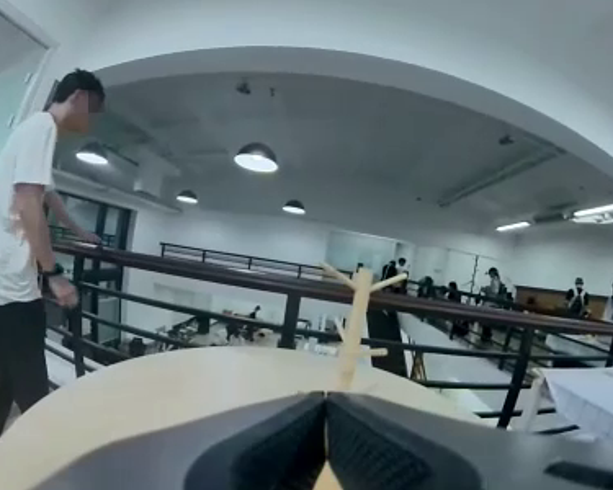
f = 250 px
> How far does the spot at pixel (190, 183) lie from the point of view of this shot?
5.89 m.
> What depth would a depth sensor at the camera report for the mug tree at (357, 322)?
0.33 m.
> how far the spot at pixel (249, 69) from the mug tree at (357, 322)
1.53 m.
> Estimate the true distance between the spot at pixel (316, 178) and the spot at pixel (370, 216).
1.56 m.
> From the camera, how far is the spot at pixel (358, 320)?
0.33 m.
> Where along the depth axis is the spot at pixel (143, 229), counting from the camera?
6.06 m.
